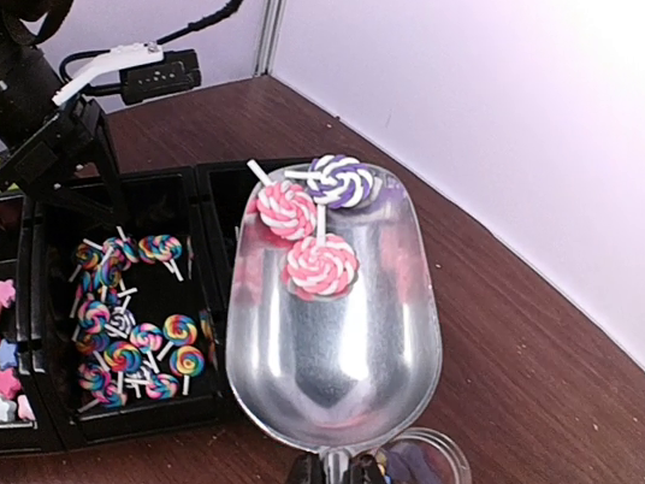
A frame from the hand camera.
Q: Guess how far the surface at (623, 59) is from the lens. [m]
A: That's 0.360 m.
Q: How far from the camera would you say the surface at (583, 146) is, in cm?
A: About 44.3 cm.
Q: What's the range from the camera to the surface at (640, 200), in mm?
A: It's roughly 408 mm from the lens.
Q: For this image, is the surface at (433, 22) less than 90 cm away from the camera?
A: yes
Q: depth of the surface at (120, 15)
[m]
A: Close to 0.508 m.
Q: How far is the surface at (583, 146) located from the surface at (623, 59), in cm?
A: Just about 12.8 cm.
